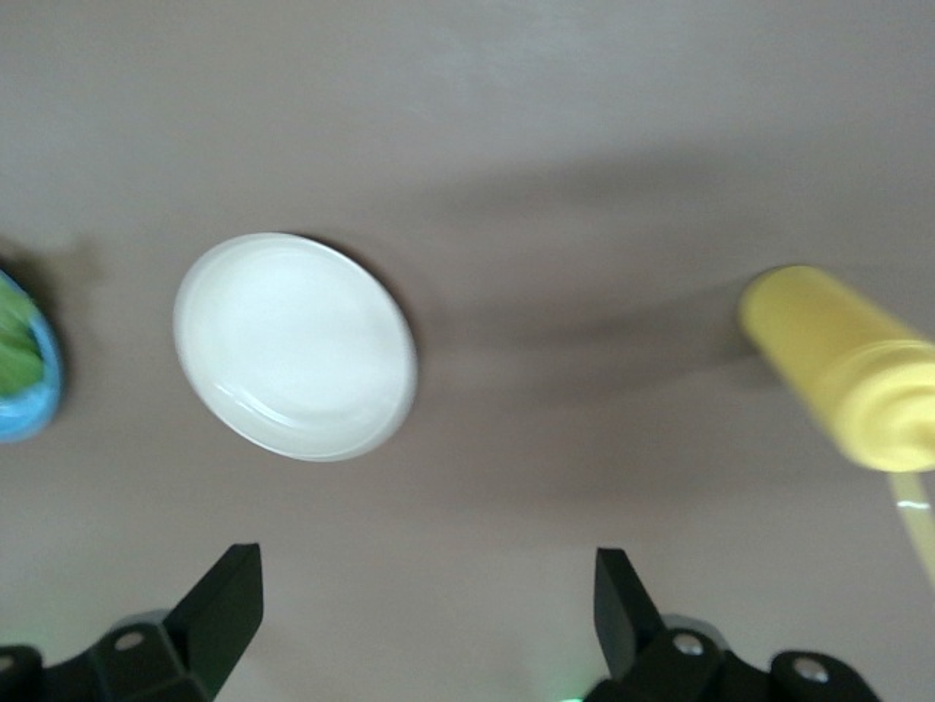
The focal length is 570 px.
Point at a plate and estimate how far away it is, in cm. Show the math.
Pixel: (297, 350)
Opposite edges: (192, 266), (398, 426)
Size in the image = sqrt((398 - 192)^2 + (426 - 266)^2) = 261 px
Physical size ≈ 20.8 cm
Distance from the camera = focal length * physical size / size in the image = 570 * 20.8 / 261 = 45.4 cm
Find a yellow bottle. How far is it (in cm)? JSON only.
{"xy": [855, 364], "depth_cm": 27.7}
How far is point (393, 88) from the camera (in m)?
0.389
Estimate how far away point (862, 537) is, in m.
0.485
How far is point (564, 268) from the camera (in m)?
0.424
